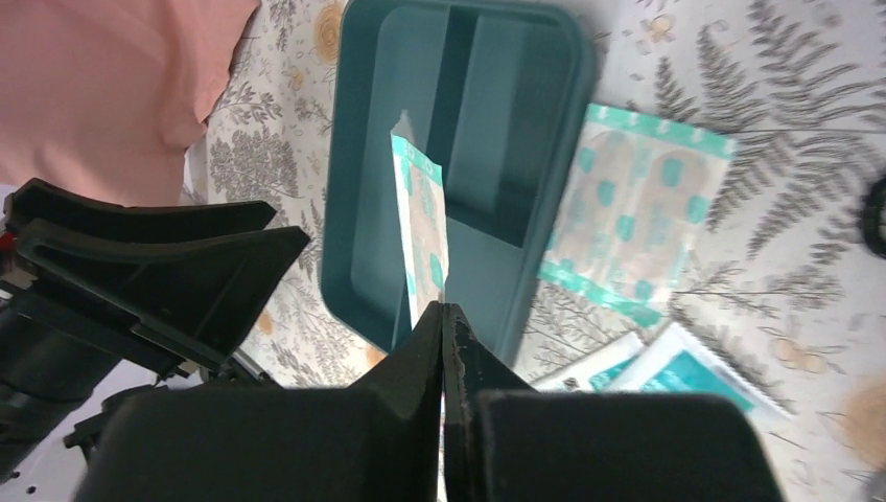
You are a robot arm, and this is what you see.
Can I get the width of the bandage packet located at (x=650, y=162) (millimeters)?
64
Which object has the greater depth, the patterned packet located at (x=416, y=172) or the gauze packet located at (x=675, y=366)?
gauze packet
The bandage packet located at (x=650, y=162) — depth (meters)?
0.200
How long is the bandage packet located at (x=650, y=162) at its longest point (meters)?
0.092
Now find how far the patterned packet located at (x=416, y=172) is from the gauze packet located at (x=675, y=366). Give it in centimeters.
15.2
